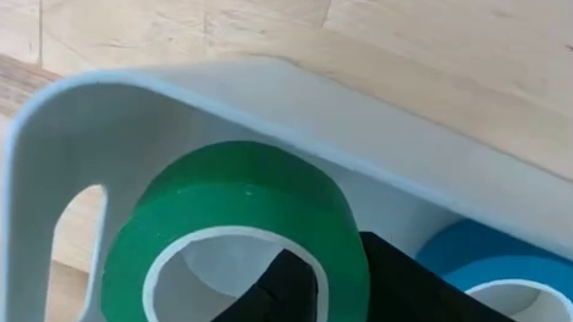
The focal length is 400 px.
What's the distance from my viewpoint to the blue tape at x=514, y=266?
about 12.3 centimetres
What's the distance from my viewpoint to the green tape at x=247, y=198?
about 7.8 centimetres
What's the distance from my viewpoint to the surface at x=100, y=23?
about 14.8 centimetres
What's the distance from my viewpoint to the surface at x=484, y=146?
about 13.2 centimetres
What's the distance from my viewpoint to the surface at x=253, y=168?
about 8.3 centimetres
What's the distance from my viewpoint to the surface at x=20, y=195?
about 8.0 centimetres
